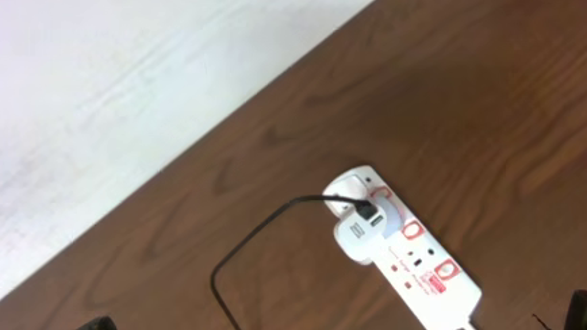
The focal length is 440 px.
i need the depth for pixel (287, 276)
Approximately 51.5 centimeters

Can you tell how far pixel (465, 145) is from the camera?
Approximately 49.3 centimeters

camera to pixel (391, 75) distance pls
Approximately 57.6 centimeters

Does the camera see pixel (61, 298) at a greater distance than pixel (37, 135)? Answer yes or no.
Yes

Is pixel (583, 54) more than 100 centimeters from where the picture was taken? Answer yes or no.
No

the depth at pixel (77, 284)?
Approximately 64.2 centimeters

